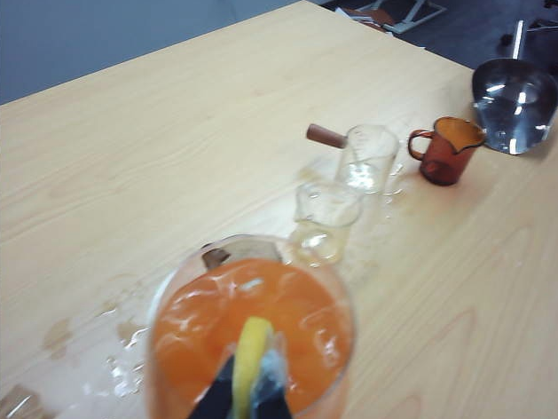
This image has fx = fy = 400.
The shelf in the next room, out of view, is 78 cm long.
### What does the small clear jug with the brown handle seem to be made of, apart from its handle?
Clear glass

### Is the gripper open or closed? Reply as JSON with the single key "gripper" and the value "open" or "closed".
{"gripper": "closed"}

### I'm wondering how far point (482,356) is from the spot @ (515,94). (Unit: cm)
42 centimetres.

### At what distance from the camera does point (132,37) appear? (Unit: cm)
182 centimetres.

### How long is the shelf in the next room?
The shelf in the next room is 78 cm long.

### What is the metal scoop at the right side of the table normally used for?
Scooping ice or dry goods

